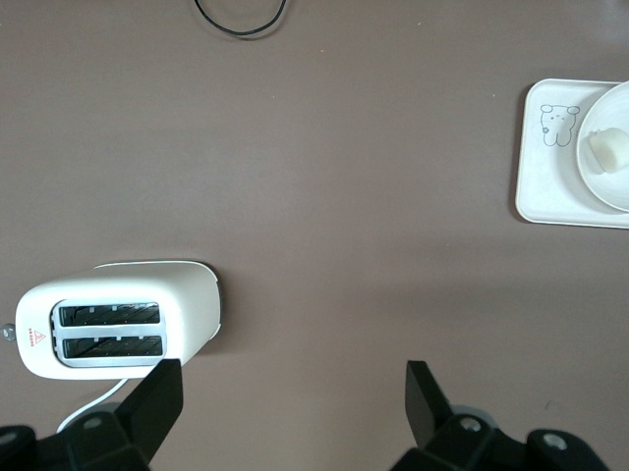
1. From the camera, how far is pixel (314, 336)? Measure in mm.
631
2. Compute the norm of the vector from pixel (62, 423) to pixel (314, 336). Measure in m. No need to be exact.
0.46
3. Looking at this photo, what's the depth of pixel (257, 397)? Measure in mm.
642
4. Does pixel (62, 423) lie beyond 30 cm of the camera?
Yes.
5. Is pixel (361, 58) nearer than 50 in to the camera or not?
Yes.
